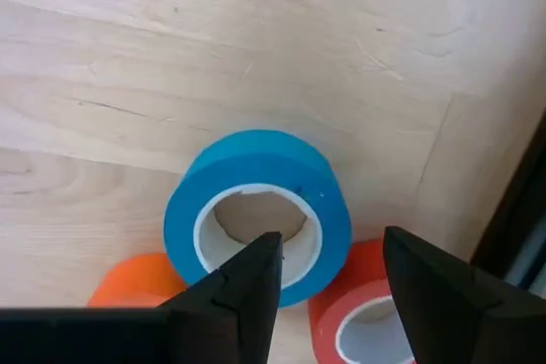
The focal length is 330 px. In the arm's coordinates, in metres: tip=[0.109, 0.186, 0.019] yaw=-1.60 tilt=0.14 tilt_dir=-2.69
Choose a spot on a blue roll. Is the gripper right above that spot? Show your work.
Blue roll: pixel (260, 161)
Spot straight below the gripper: (332, 240)
Error right in the picture ≈ -0.022 m
Error up in the picture ≈ 0.029 m
Picture right, in the arm's axes = (cos(yaw), sin(yaw)) = (cos(-1.60), sin(-1.60)) = (-0.029, -1.000)
Picture up, in the arm's axes = (-sin(yaw), cos(yaw)) = (1.000, -0.029)
Move = error right × picture right + error up × picture up = -0.022 × (-0.029, -1.000) + 0.029 × (1.000, -0.029) = (0.030, 0.021) m
Goal = tip + move = (0.109, 0.186) + (0.030, 0.021) = (0.139, 0.207) m
Length of the move = √(0.030² + 0.021²) = 0.037 m
Lined up (within 0.02 m)? 0.037 ≥ 0.02, so no
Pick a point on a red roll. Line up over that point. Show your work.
Red roll: pixel (356, 328)
Spot straight below the gripper: (332, 240)
Error right in the picture ≈ 0.017 m
Error up in the picture ≈ -0.064 m
Picture right, in the arm's axes = (cos(yaw), sin(yaw)) = (cos(-1.60), sin(-1.60)) = (-0.029, -1.000)
Picture up, in the arm's axes = (-sin(yaw), cos(yaw)) = (1.000, -0.029)
Move = error right × picture right + error up × picture up = 0.017 × (-0.029, -1.000) + (-0.064) × (1.000, -0.029) = (-0.064, -0.015) m
Goal = tip + move = (0.109, 0.186) + (-0.064, -0.015) = (0.045, 0.171) m
Length of the move = √((-0.064)² + (-0.015)²) = 0.066 m
Already lined up (within 0.02 m)? 0.066 ≥ 0.02, so no
